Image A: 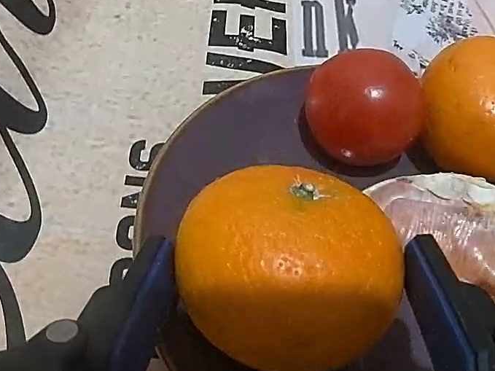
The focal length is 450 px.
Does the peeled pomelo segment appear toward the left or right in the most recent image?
right
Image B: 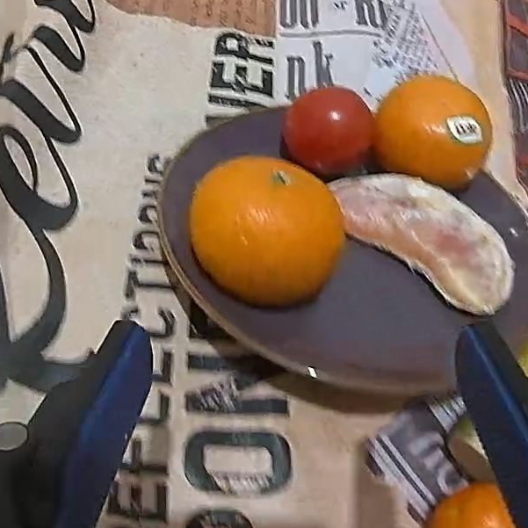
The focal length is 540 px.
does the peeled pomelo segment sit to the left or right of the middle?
right
